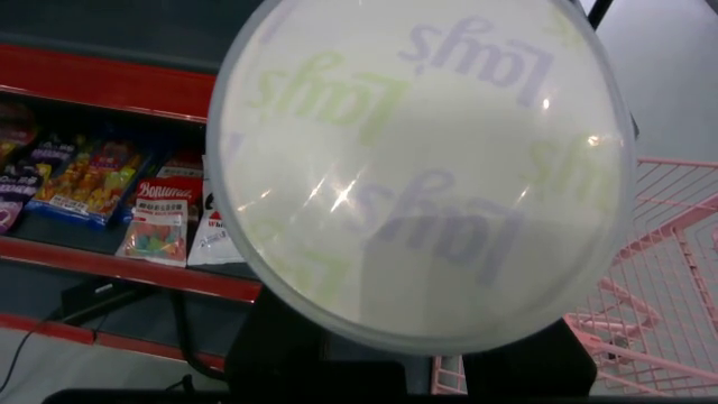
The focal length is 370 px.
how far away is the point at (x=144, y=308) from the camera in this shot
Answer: 99.9 cm
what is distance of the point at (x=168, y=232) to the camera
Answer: 66.1 cm
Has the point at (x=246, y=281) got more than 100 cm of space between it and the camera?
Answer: No
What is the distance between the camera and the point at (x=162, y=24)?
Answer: 34.3 cm
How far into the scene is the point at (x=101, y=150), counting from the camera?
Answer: 75.1 cm
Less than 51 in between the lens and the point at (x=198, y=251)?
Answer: Yes
